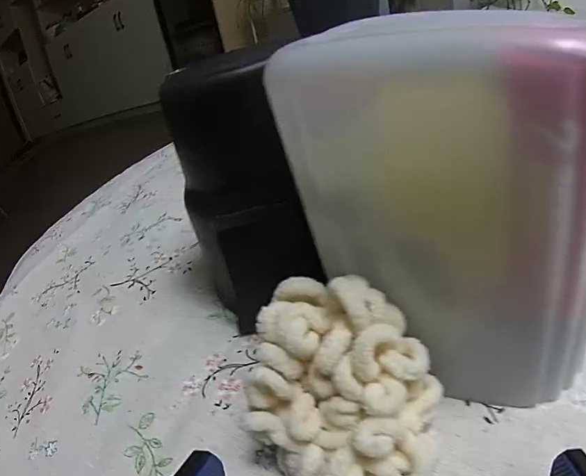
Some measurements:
Give a pixel on the cream curly knitted puff, and its distance along the optical axis in m.
[345, 392], 0.12 m

